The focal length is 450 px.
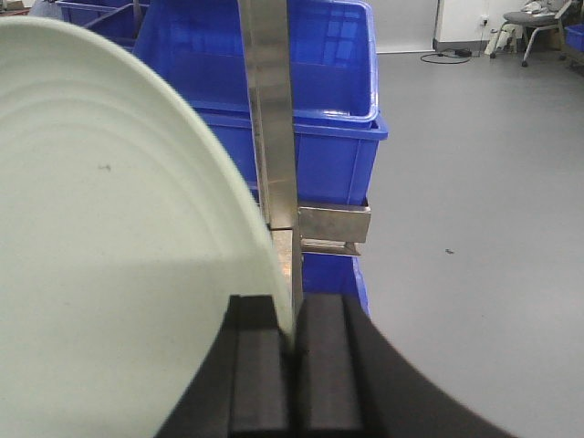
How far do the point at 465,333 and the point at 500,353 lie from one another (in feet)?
0.373

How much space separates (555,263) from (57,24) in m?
1.923

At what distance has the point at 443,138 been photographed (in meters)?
2.696

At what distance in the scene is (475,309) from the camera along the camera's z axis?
154.1 centimetres

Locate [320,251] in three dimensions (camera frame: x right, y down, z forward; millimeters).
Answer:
(54, 87, 831)

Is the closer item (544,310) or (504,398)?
(504,398)

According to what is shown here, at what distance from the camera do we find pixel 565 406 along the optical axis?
121.8cm

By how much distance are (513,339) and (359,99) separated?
102.3cm

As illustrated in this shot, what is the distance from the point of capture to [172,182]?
13.8 cm

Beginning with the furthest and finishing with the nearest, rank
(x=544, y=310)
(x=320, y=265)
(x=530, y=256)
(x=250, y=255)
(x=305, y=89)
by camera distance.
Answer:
(x=530, y=256) → (x=544, y=310) → (x=320, y=265) → (x=305, y=89) → (x=250, y=255)

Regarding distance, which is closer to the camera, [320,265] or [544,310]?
[320,265]

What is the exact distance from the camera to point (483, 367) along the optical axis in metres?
1.347

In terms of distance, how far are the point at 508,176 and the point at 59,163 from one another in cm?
242.7

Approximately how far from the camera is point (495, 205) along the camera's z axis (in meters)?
2.065

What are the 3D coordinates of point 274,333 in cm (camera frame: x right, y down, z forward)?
(-0.4, 2.7, 9.5)

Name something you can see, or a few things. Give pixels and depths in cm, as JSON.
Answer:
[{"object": "green plate", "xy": [109, 247], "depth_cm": 15.0}, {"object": "steel shelf post", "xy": [270, 119], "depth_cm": 64.1}]

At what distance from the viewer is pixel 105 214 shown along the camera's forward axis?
0.148m

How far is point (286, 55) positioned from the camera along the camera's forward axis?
583 mm
